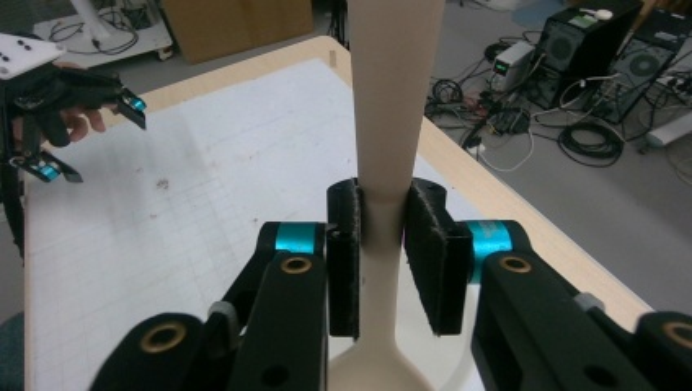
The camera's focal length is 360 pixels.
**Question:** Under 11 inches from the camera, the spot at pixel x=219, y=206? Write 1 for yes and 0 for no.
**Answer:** 0

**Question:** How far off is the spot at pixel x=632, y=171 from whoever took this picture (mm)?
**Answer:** 1320 millimetres

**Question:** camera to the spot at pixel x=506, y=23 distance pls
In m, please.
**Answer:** 2.074 metres

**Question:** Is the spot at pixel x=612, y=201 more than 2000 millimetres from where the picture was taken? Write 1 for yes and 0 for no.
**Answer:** 0

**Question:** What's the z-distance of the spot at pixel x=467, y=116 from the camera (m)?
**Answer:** 1.566 metres

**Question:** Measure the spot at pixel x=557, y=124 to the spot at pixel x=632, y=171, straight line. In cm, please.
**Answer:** 33.0 centimetres

